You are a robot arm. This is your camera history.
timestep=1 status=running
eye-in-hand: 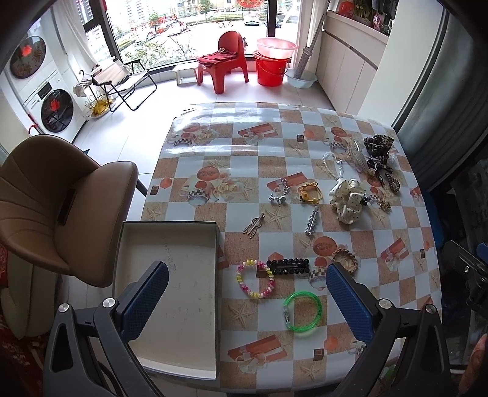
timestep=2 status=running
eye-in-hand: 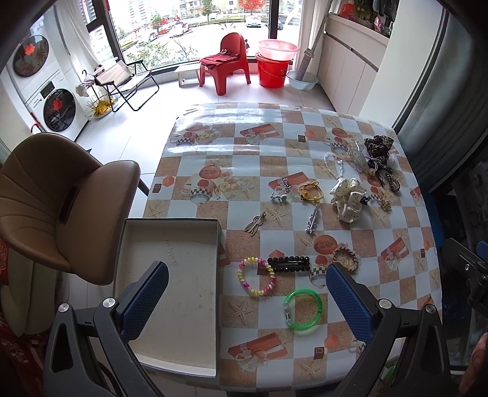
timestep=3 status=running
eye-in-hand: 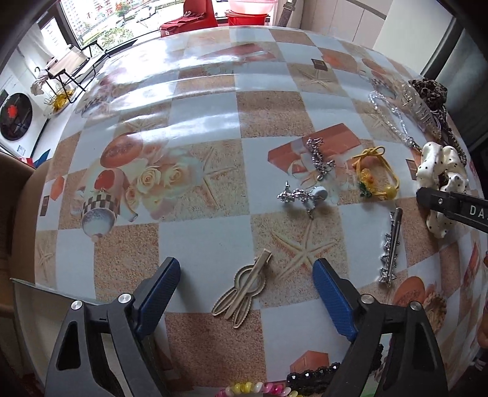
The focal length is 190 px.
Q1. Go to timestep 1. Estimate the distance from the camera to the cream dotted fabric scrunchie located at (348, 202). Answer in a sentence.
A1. The camera sees the cream dotted fabric scrunchie located at (348, 202) at a depth of 14.3 inches.

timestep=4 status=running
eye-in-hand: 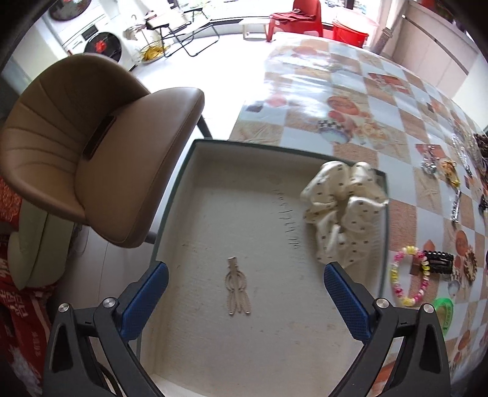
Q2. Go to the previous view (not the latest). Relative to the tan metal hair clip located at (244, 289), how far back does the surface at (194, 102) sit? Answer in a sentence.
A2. The depth gap between the tan metal hair clip located at (244, 289) and the farther surface at (194, 102) is 1.8 inches.

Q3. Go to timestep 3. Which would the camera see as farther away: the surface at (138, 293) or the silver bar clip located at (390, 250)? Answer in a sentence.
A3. Of the two, the surface at (138, 293) and the silver bar clip located at (390, 250), the farther is the silver bar clip located at (390, 250).

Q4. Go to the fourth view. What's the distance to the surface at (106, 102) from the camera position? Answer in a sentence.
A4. The camera is separated from the surface at (106, 102) by 17.6 inches.

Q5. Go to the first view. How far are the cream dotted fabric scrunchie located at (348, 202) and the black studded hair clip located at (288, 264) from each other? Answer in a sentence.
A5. The 3D distance between the cream dotted fabric scrunchie located at (348, 202) and the black studded hair clip located at (288, 264) comes to 7.3 inches.

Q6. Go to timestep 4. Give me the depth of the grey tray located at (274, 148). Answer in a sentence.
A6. Looking through the camera, the grey tray located at (274, 148) is about 7.0 inches away.

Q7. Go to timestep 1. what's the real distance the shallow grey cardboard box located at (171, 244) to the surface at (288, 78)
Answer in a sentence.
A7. The surface at (288, 78) lies at a distance from the shallow grey cardboard box located at (171, 244) of about 74.1 inches.

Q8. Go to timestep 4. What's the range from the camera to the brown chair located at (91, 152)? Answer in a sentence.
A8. The camera is separated from the brown chair located at (91, 152) by 17.0 inches.

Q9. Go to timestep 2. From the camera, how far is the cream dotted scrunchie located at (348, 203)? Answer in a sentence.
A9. The cream dotted scrunchie located at (348, 203) sits 14.5 inches from the camera.

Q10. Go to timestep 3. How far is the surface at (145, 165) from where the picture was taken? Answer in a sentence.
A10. Seen from the camera, the surface at (145, 165) lies at a depth of 5.5 inches.

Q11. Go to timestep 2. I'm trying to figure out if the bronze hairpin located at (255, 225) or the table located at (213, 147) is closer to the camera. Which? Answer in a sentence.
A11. Measured from the camera, the closer of the bronze hairpin located at (255, 225) and the table located at (213, 147) is the bronze hairpin.

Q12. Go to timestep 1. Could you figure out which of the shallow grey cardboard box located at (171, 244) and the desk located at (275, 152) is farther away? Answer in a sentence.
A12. Between the shallow grey cardboard box located at (171, 244) and the desk located at (275, 152), the object deeper in the scene is the desk.

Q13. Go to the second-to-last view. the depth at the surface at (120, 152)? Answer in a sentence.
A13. In camera coordinates, the surface at (120, 152) has a depth of 5.7 inches.

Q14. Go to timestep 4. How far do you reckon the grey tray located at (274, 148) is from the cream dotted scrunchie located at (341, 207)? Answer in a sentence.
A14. Going straight from the grey tray located at (274, 148) to the cream dotted scrunchie located at (341, 207) covers 3.4 inches.

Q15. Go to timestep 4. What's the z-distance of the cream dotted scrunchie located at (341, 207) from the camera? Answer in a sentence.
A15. The cream dotted scrunchie located at (341, 207) sits 6.2 inches from the camera.

